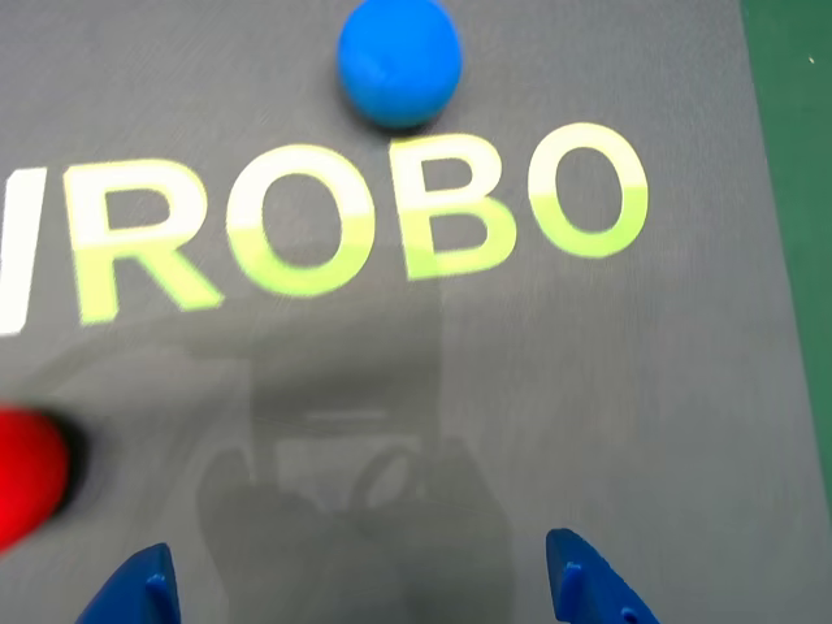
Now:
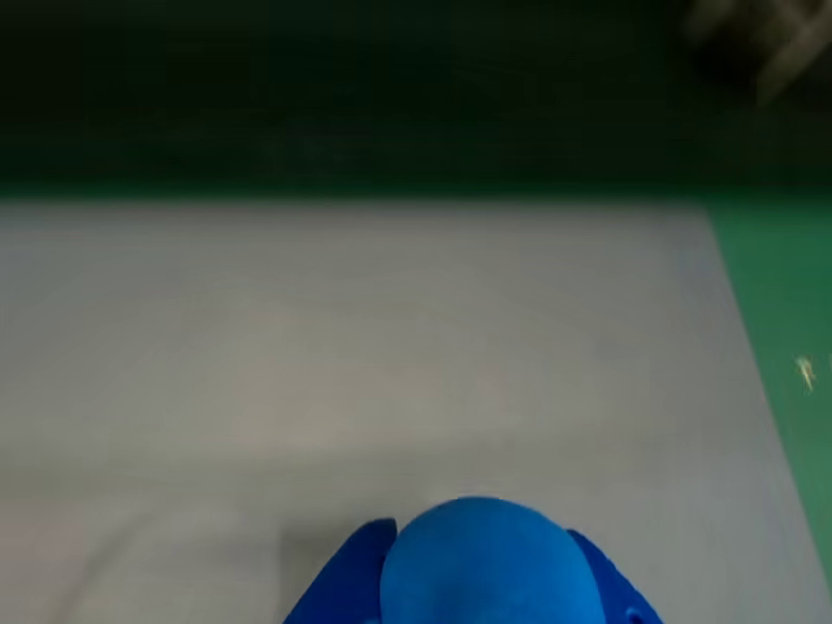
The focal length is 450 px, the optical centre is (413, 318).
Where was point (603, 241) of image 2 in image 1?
out of view
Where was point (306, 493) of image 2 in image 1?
[118, 54]
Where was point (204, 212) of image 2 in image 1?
out of view
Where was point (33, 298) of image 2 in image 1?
out of view
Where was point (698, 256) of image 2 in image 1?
out of view
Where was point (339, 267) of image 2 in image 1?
out of view
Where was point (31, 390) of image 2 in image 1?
out of view
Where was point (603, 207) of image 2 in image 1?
out of view
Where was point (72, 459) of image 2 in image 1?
out of view
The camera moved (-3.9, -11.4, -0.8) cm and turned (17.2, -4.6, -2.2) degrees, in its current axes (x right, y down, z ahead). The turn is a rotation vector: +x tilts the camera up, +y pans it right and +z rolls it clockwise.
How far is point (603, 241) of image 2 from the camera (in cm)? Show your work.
In image 1: out of view, so can't triangulate
Estimated depth ≈ 25.0 cm
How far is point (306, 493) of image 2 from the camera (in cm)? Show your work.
In image 1: (118, 54)
Lens distortion: small
Without the rotation = (118, 54) rotated by (-17.2, 4.6, 2.2) degrees = (203, 211)
Parallax in y = 211 - 493 = -282 px
Pixels from centre = 211 - 318 = -107 px
Depth = (focal length · move down - pixels from centre · move ahead) / parallax = (450 · (-11.4) - (-107) · (-0.8)) / (-282) = (-5130 - 85.6) / (-282) = -5215.6 / (-282) = 18.5 cm
